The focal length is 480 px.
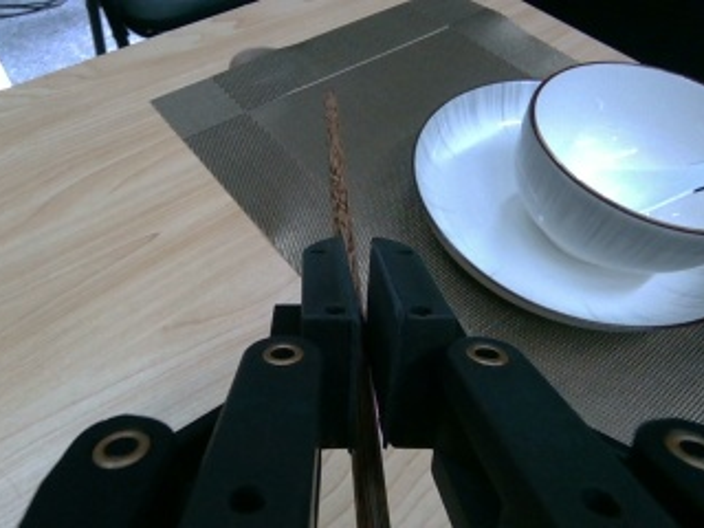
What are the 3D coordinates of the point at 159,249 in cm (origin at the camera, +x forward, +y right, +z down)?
(26.0, -10.8, -0.8)

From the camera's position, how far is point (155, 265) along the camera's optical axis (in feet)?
0.830

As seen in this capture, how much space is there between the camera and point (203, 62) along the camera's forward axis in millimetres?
363

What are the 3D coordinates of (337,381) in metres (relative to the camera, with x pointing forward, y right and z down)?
(0.079, -0.003, 0.019)

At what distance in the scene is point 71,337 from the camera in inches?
8.86

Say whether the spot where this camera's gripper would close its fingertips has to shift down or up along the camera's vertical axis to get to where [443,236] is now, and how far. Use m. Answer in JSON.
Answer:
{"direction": "up", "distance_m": 0.021}

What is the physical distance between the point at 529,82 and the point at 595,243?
149 millimetres

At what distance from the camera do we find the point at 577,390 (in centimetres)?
23.4

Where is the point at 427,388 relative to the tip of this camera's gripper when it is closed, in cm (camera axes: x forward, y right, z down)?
(-3.3, 1.2, 1.3)

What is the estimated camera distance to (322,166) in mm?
305

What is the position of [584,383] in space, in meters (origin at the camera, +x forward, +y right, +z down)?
(0.236, 0.110, 0.057)

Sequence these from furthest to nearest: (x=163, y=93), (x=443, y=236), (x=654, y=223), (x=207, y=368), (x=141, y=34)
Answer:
1. (x=141, y=34)
2. (x=163, y=93)
3. (x=443, y=236)
4. (x=207, y=368)
5. (x=654, y=223)

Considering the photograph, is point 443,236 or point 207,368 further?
point 443,236

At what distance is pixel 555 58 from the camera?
1.297 feet

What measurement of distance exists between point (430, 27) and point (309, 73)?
12.3cm

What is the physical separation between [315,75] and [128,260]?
0.201 meters

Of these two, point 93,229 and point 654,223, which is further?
point 93,229

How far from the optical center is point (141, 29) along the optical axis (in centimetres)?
73.9

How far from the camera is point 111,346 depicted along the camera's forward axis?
224 millimetres

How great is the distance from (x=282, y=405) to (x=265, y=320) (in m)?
0.183

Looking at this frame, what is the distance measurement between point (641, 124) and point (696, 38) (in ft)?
3.410

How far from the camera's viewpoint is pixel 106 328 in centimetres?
22.9

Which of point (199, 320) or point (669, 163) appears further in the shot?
point (669, 163)

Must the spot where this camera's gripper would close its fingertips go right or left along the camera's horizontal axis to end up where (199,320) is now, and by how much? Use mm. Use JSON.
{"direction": "left", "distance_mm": 78}

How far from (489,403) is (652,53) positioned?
1.339 metres

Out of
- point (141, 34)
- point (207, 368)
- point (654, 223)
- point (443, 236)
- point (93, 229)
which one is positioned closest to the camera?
point (654, 223)

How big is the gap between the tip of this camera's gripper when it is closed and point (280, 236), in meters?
0.163
